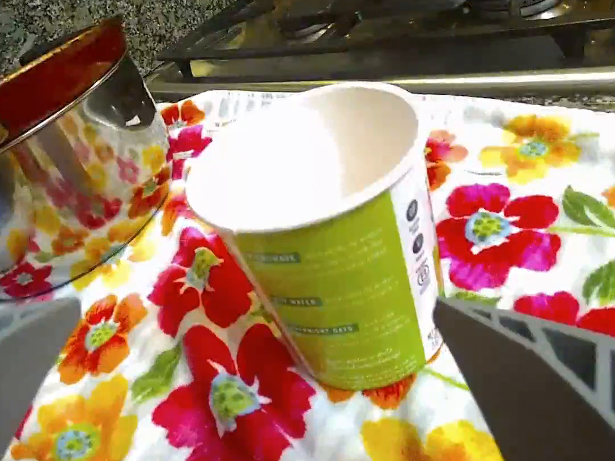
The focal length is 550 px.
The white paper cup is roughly 6.7 centimetres across.
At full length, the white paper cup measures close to 11.4 centimetres.
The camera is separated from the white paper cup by 15.7 centimetres.
